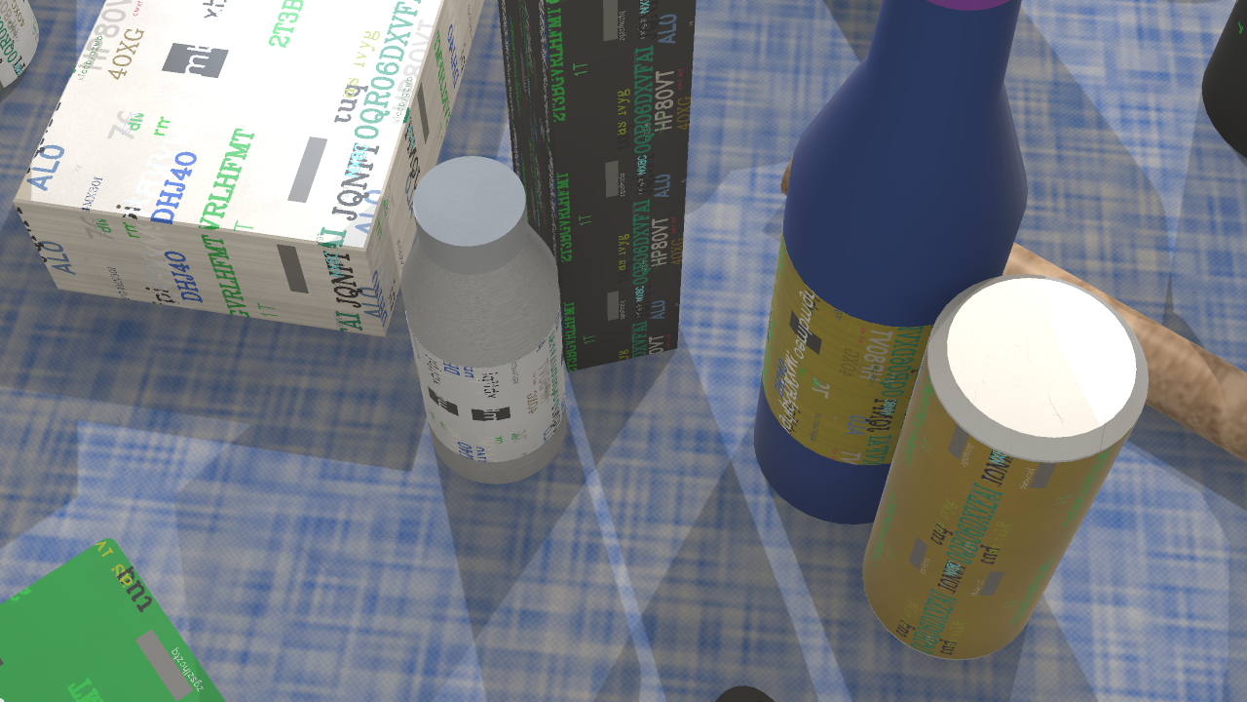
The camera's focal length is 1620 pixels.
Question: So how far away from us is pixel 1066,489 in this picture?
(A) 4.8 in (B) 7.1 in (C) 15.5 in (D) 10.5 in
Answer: (C) 15.5 in

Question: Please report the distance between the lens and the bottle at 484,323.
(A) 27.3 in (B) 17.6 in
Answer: (B) 17.6 in

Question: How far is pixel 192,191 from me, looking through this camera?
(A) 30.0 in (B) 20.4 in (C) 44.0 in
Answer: (B) 20.4 in

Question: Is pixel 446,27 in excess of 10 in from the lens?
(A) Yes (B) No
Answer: (A) Yes

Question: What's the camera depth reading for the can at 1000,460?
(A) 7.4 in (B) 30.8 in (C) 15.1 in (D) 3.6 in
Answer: (C) 15.1 in

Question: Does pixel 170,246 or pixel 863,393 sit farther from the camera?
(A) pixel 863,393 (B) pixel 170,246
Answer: (B) pixel 170,246

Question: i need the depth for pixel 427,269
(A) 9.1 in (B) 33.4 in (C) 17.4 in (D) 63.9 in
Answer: (C) 17.4 in

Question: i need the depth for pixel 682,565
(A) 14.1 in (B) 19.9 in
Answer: (B) 19.9 in

